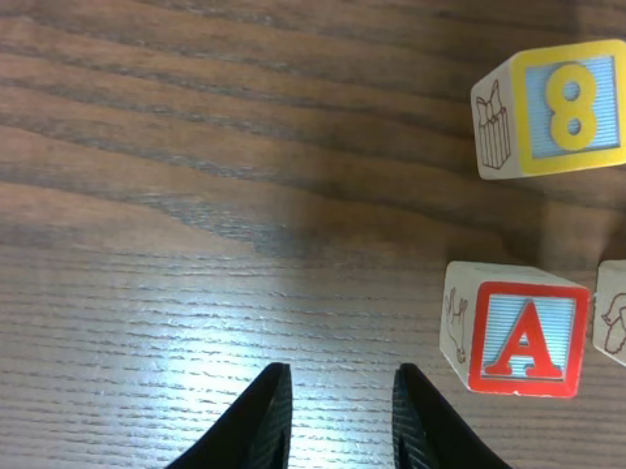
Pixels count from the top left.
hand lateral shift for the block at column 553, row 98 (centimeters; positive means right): 5.3
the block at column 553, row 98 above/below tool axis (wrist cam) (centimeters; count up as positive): 5.7
